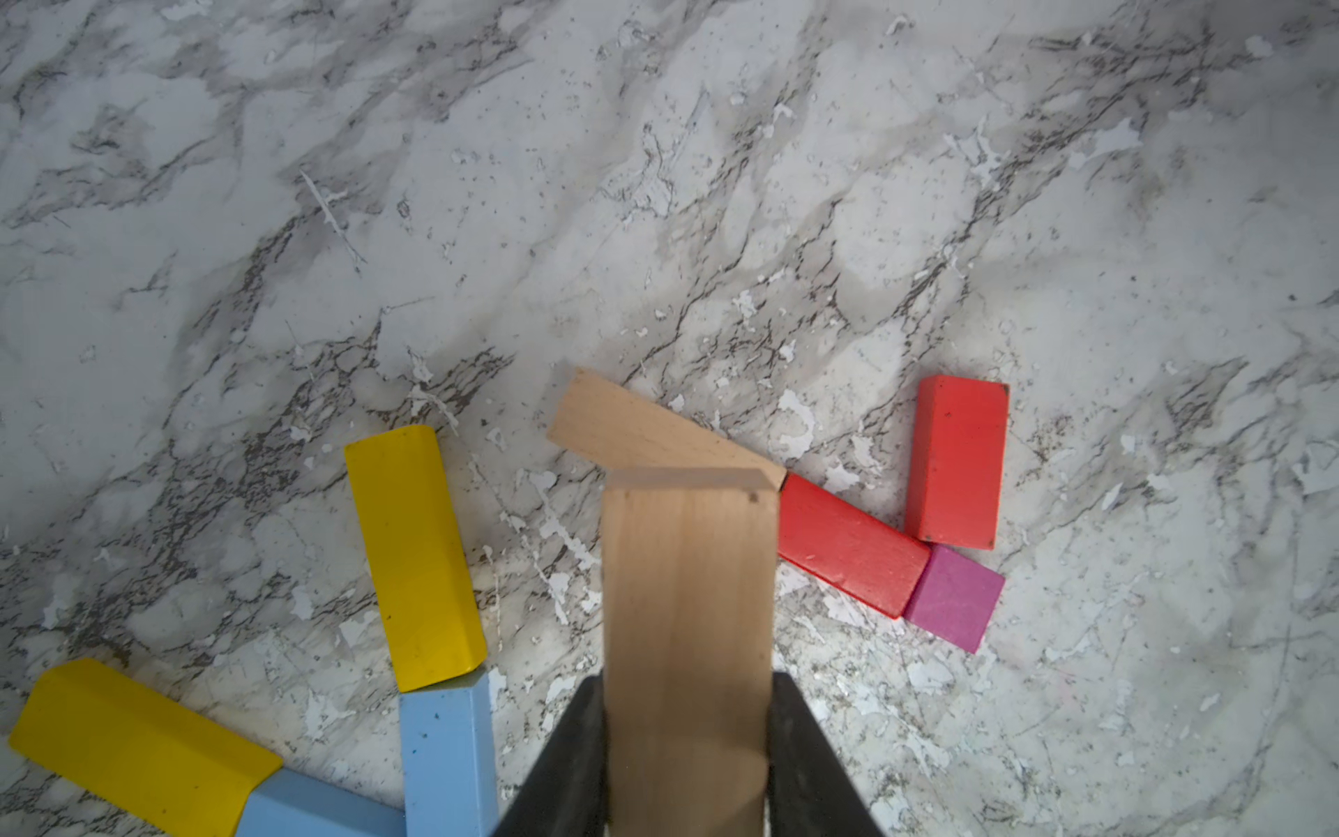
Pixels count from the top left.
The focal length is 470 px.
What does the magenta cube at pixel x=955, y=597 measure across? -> I'd put it at 1.2 inches.
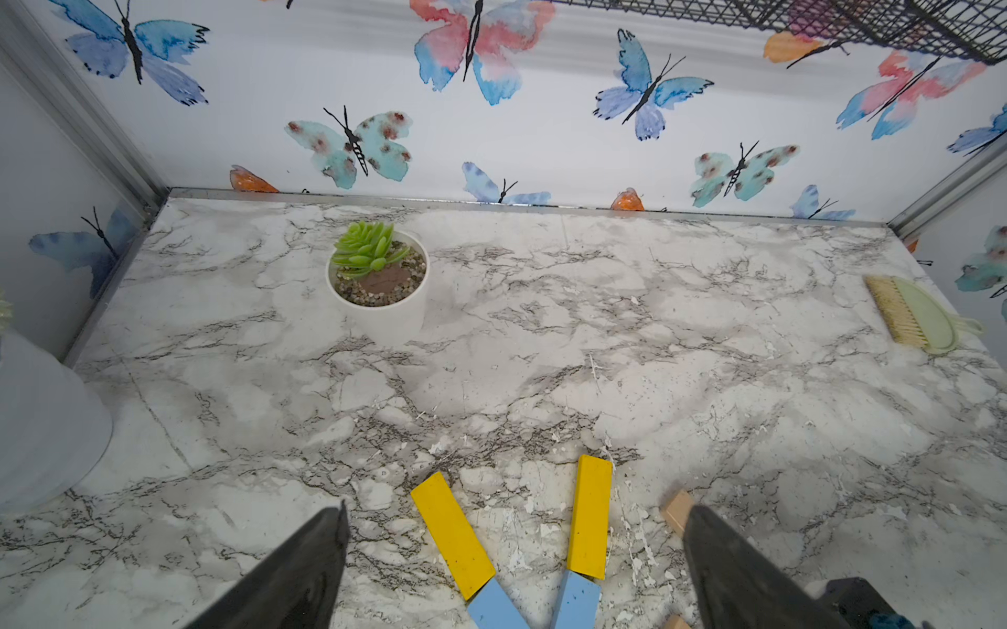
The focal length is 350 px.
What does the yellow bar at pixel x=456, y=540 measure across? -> I'd put it at 1.2 inches.
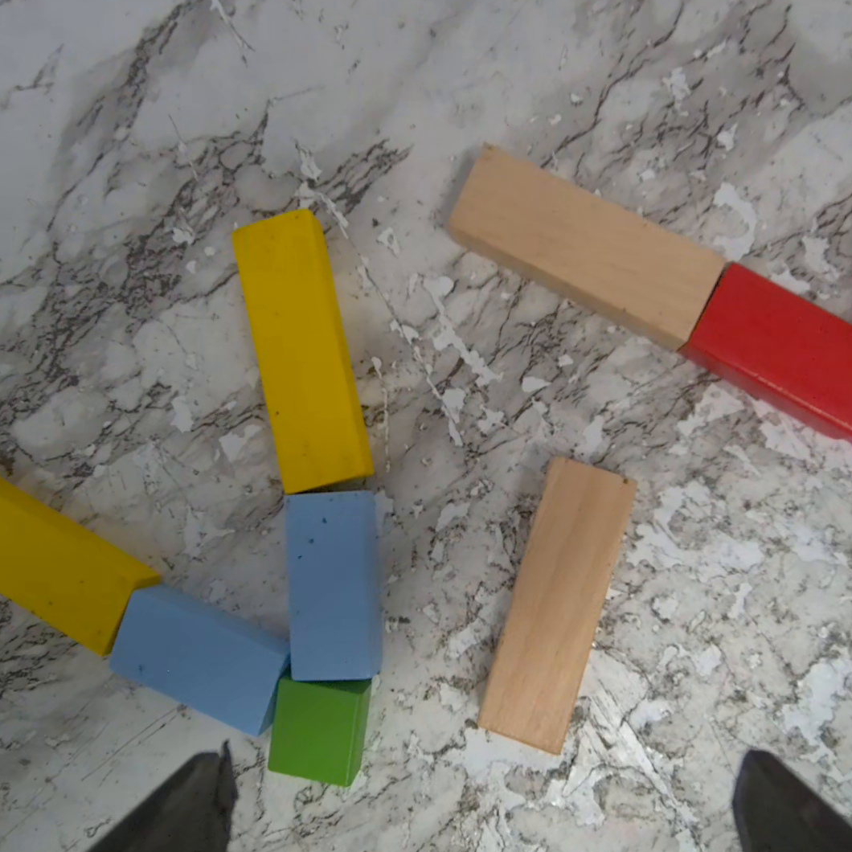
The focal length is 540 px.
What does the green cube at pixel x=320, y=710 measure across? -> I'd put it at 1.3 inches.
